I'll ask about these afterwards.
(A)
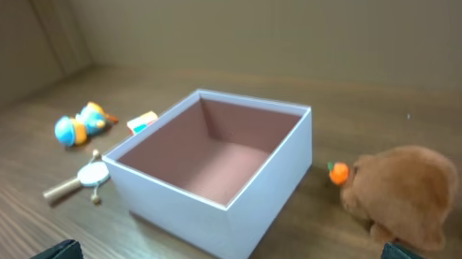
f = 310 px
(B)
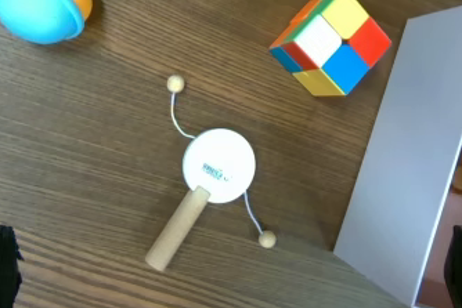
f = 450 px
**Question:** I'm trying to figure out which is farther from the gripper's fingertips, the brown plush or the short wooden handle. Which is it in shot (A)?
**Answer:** short wooden handle

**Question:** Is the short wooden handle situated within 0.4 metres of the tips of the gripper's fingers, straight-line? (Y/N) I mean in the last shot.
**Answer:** Y

